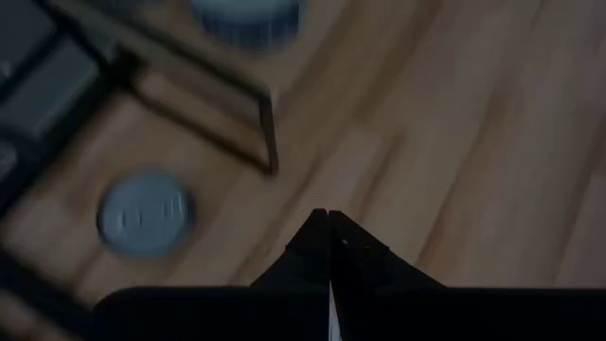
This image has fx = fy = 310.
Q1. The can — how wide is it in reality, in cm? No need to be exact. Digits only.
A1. 9

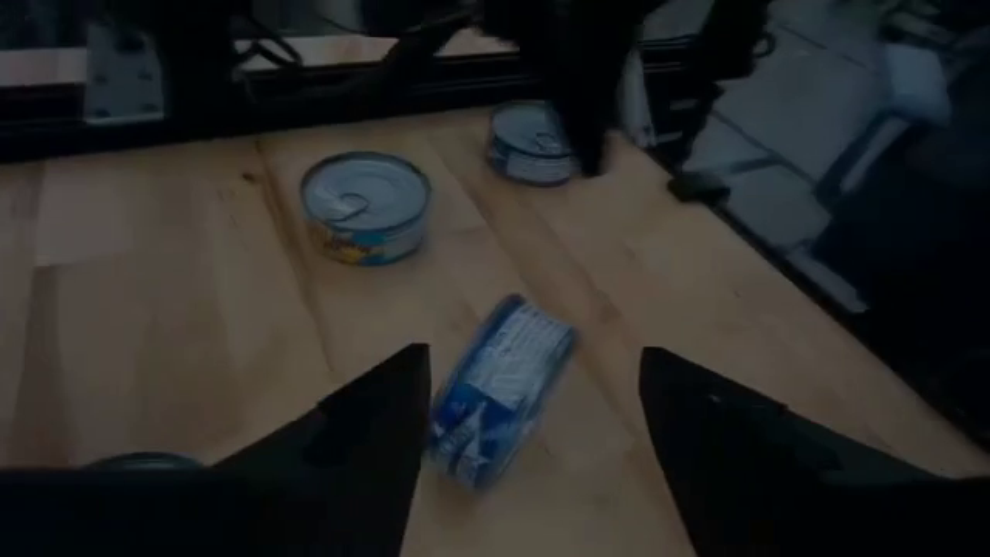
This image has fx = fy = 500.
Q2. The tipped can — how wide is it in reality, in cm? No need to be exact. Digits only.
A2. 4

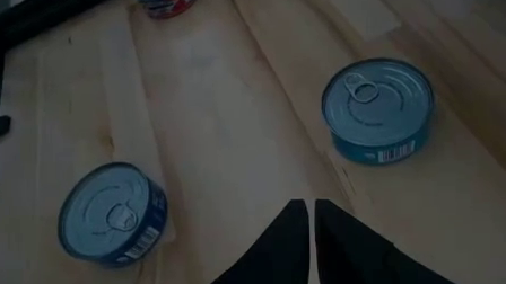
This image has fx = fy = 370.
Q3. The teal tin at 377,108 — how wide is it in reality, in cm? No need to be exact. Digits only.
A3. 8

